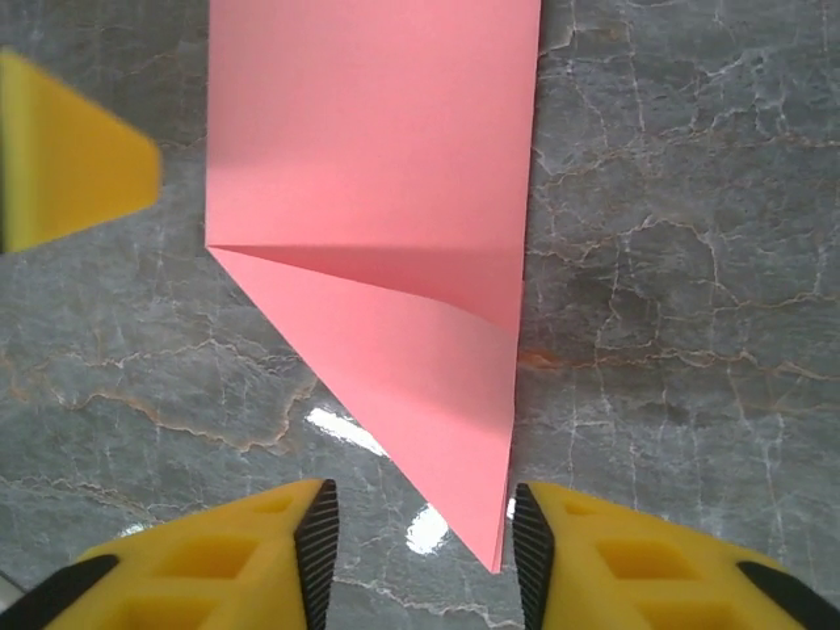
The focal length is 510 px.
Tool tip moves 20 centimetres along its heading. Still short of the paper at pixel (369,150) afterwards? No
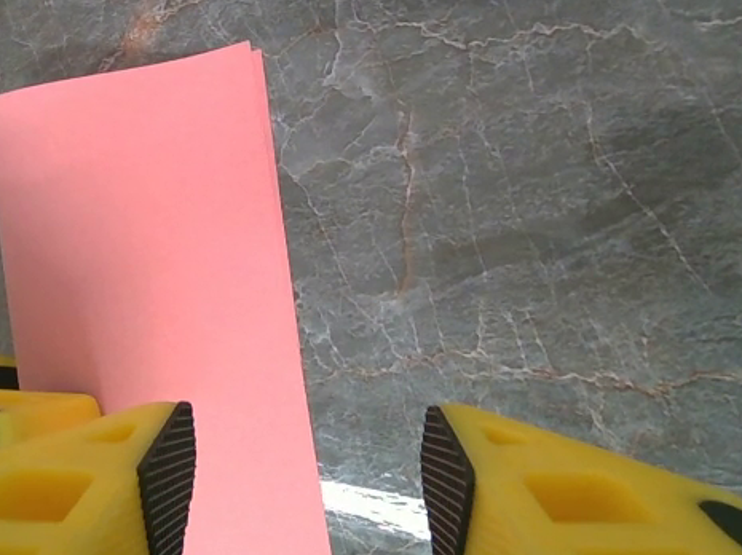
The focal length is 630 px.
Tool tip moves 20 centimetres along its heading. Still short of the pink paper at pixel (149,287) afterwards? No
